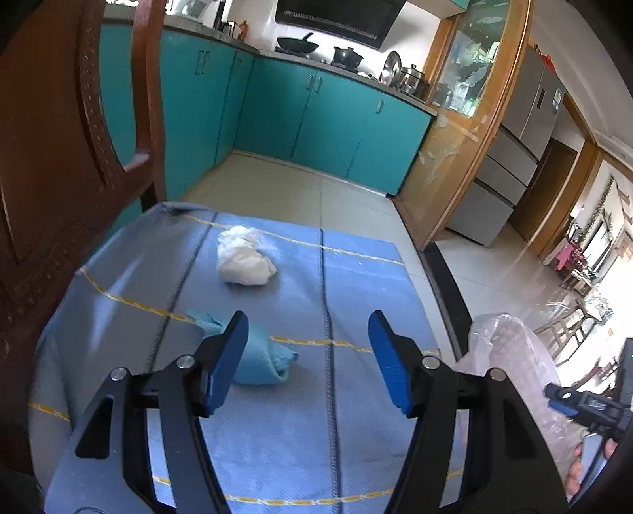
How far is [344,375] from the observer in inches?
8.28

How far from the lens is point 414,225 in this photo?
1443 mm

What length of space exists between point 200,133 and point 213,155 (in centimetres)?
28.4

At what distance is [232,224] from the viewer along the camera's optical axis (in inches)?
13.25

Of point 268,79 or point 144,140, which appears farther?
point 268,79

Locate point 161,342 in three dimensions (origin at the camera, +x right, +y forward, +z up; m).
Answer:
(-0.134, 0.183, -0.081)

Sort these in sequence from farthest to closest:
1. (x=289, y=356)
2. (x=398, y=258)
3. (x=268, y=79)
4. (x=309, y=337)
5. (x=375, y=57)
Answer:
1. (x=375, y=57)
2. (x=268, y=79)
3. (x=398, y=258)
4. (x=309, y=337)
5. (x=289, y=356)

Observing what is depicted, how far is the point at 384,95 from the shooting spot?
4.242 ft

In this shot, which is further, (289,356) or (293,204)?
(293,204)

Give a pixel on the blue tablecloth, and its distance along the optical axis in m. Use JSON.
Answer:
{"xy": [356, 285], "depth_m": 0.309}

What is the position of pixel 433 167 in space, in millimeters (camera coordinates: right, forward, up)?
(804, 1333, 555)

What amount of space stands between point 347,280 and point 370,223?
45.37 inches

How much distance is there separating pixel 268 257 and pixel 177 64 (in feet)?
2.439

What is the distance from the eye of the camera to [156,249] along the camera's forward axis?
26.2 cm

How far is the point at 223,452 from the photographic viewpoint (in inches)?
5.14

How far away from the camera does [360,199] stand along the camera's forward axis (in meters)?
1.605

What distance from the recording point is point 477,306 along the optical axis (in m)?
1.127

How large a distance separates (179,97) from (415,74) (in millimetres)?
1764
